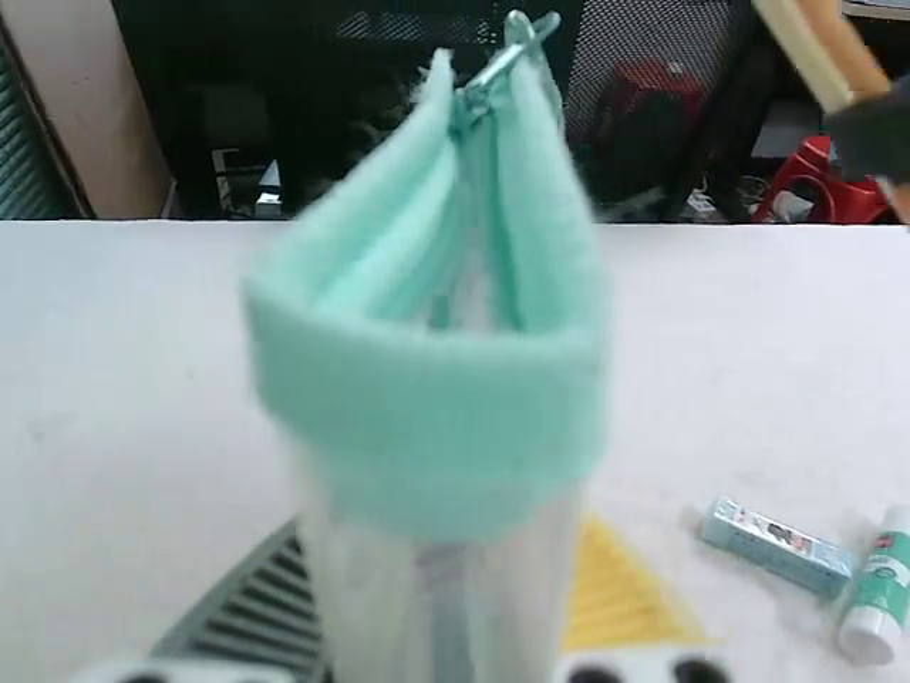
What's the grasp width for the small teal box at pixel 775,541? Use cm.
approximately 2.1 cm
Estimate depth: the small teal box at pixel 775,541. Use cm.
approximately 26.9 cm
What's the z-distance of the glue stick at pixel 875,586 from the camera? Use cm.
approximately 25.5 cm
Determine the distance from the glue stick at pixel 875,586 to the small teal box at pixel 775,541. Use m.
approximately 0.039 m
